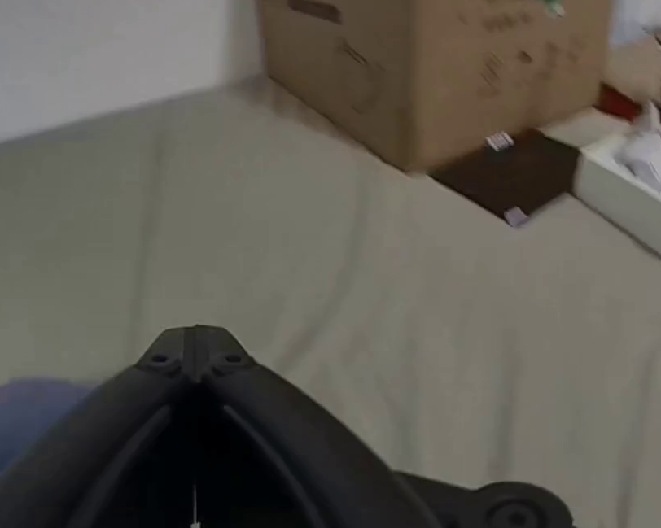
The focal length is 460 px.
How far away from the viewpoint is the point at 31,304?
45.8 centimetres

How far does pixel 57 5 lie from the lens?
28.90 inches

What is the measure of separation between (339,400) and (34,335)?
0.318 metres

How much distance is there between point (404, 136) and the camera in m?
0.652

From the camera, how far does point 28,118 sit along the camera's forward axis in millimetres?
840

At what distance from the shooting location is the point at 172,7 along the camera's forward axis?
86.8 centimetres

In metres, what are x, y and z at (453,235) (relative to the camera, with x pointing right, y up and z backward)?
(0.150, 0.029, -0.563)

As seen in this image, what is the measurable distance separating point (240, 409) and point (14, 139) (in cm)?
107.0

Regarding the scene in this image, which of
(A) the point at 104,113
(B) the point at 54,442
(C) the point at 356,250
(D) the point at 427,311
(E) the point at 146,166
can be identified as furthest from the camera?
(A) the point at 104,113

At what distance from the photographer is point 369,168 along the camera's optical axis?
69.3 centimetres

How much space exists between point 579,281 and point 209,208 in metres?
0.475

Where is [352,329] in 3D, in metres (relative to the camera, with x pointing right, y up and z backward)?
(0.023, -0.063, -0.455)

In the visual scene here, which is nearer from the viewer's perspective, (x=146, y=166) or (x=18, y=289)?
(x=18, y=289)

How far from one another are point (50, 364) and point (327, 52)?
65.8cm

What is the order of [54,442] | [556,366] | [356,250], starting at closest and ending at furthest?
1. [54,442]
2. [556,366]
3. [356,250]

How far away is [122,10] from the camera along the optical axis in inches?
32.05

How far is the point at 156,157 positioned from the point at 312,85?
13.30 inches

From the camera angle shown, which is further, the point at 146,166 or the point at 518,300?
the point at 146,166

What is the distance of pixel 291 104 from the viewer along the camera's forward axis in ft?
3.000

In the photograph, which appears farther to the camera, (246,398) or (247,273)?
(247,273)

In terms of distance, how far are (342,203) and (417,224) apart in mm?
105

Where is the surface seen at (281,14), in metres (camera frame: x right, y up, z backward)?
(-0.084, 0.516, -0.866)

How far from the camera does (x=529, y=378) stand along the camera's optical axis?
401 mm
